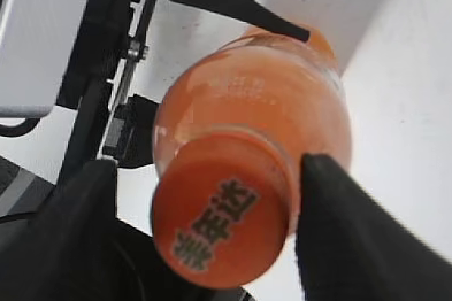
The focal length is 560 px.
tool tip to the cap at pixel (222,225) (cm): 1.1
